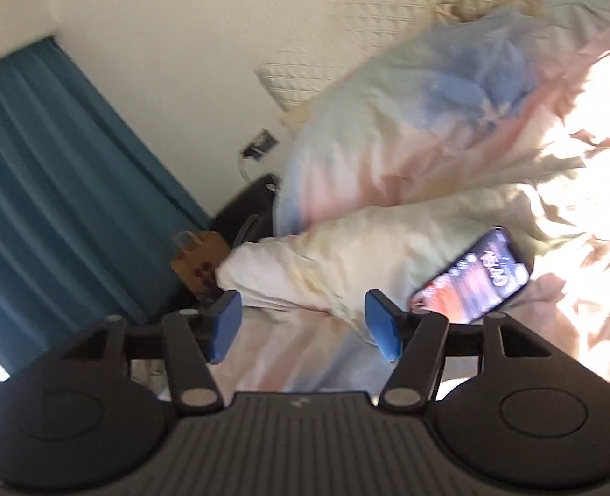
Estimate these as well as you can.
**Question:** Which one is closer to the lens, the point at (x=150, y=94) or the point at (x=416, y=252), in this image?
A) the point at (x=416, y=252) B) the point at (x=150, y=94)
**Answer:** A) the point at (x=416, y=252)

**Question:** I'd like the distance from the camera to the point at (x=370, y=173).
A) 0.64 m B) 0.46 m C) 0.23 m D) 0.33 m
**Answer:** A) 0.64 m

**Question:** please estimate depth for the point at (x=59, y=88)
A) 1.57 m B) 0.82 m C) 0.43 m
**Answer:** A) 1.57 m

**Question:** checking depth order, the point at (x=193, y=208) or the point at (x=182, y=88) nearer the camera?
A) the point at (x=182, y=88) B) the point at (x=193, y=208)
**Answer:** A) the point at (x=182, y=88)

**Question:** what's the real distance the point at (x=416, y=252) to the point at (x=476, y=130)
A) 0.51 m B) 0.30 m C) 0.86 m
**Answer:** B) 0.30 m

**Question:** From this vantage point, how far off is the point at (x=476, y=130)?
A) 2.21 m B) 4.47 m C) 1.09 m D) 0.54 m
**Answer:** D) 0.54 m

